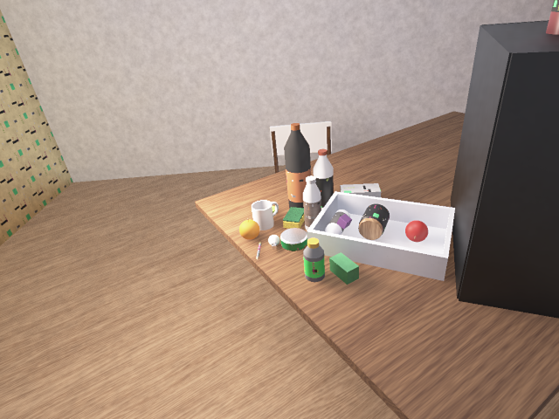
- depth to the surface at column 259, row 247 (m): 1.12
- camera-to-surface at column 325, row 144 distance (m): 2.50
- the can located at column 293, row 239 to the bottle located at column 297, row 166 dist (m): 0.26
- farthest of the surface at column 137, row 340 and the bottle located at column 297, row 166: surface at column 137, row 340
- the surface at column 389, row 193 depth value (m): 1.36
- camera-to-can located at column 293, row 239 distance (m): 1.09
